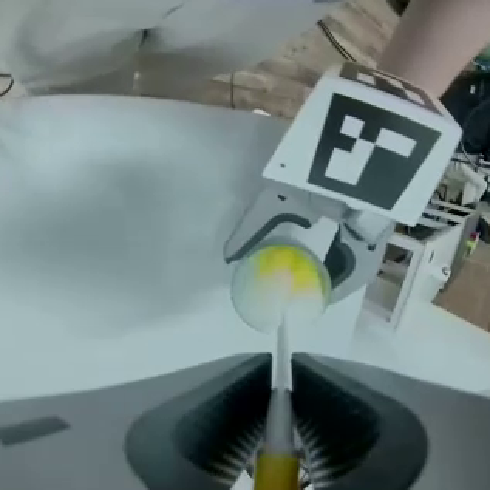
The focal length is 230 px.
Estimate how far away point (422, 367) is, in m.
1.152
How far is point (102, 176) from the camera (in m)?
0.195
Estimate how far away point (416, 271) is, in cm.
103.6
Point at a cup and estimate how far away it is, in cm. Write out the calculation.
Position in the image: (280, 285)
Edges: (267, 242), (287, 312)
Apparent size = sqrt((287 - 267)**2 + (312 - 242)**2) = 73 px
Real size ~ 5.8 cm
Distance = focal length * real size / apparent size = 230 * 5.8 / 73 = 18.3 cm
